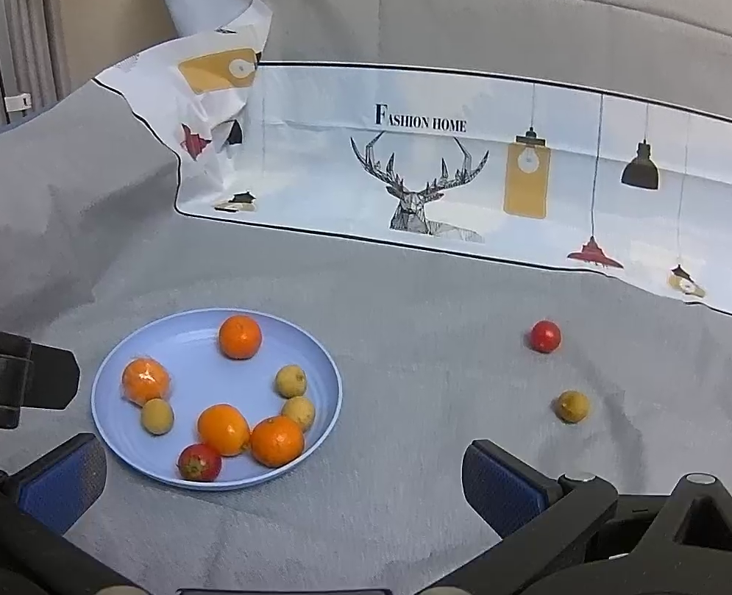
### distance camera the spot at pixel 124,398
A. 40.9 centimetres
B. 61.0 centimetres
A

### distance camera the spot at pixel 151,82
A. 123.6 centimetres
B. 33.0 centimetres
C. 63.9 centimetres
C

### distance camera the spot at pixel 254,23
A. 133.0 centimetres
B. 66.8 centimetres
B

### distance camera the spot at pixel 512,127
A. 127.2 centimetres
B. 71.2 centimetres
B

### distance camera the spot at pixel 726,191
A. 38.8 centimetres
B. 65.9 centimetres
B

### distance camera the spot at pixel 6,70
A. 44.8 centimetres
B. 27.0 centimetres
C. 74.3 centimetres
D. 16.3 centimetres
C

